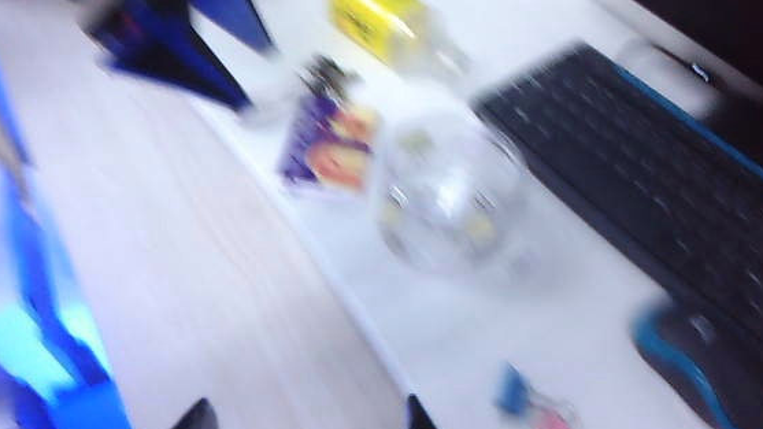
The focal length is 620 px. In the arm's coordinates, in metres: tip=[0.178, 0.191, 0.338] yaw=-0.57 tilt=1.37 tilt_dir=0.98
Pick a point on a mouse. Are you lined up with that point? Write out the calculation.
Mouse: pixel (732, 389)
Where the gripper would land if it went straight down: below the image
Offset right in the image ~ 0.246 m
Offset up in the image ~ 0.140 m
Image right, in the arm's axes = (cos(yaw), sin(yaw)) = (cos(-0.57), sin(-0.57)) = (0.842, -0.540)
Image up, in the arm's axes = (-sin(yaw), cos(yaw)) = (0.540, 0.842)
Move = offset right * image right + offset up * image up = 0.246 * (0.842, -0.540) + 0.140 * (0.540, 0.842) = (0.283, -0.015) m
Goal = tip + move = (0.178, 0.191) + (0.283, -0.015) = (0.461, 0.176) m
Distance to move = sqrt(0.283**2 + (-0.015)**2) = 0.283 m
Lined up (within 0.02 m)? 0.283 >= 0.02, so no
